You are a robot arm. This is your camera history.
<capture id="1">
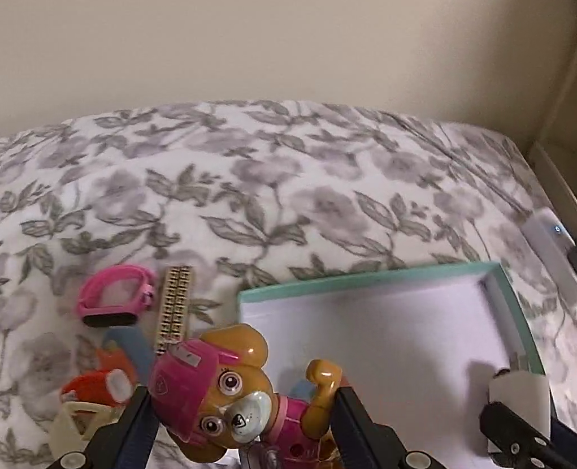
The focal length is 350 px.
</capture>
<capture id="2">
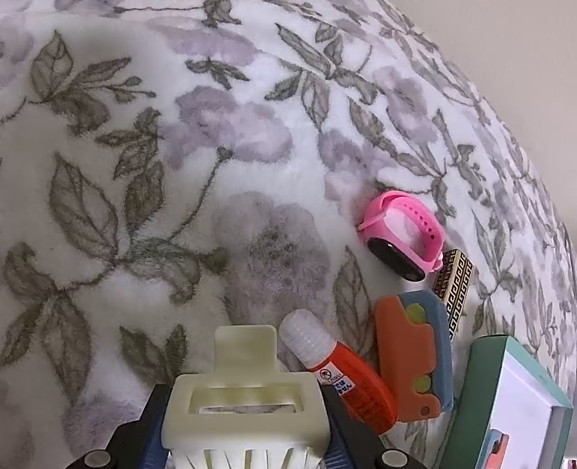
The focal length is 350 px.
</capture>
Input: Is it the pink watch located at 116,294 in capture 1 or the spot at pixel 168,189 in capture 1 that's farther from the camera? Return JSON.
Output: {"answer": "spot at pixel 168,189 in capture 1"}
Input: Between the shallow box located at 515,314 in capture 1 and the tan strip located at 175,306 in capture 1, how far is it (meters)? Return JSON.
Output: {"answer_m": 0.276}
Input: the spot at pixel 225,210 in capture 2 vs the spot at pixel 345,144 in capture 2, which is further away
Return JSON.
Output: {"answer": "spot at pixel 345,144 in capture 2"}
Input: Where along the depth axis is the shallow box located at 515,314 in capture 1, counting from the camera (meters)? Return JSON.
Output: {"answer_m": 0.244}
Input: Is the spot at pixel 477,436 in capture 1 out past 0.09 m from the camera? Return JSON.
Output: {"answer": true}
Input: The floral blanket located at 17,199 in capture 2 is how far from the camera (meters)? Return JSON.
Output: {"answer_m": 0.118}
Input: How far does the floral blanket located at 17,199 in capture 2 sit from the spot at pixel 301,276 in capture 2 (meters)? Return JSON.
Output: {"answer_m": 0.140}
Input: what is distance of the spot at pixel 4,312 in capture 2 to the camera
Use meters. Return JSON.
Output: {"answer_m": 0.103}
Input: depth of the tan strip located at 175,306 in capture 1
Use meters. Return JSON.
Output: {"answer_m": 0.235}
